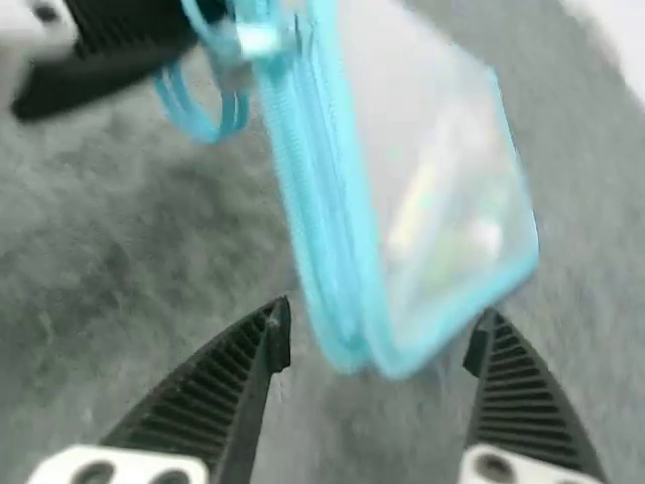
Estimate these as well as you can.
Is pixel x=296, y=391 in excess of 310 mm from the lens? Format: JSON
=> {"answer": false}
Is pixel x=592, y=387 in excess of 550 mm from the lens? Format: JSON
=> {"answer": false}
Is pixel x=22, y=226 in excess of 400 mm from the lens? Format: JSON
=> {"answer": false}
Is pixel x=567, y=220 in excess of 600 mm from the lens? Format: JSON
=> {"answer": false}
Is pixel x=174, y=329 in excess of 400 mm from the lens? Format: JSON
=> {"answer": false}
Is pixel x=102, y=148 in excess of 100 mm from the lens? Format: JSON
=> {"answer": true}
Could you estimate how far pixel x=288, y=438 is from the camera? (Unit: mm) Format: JSON
=> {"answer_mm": 207}
need distance pixel x=288, y=438 to pixel x=567, y=220
(Unit: mm) Format: JSON
=> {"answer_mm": 230}
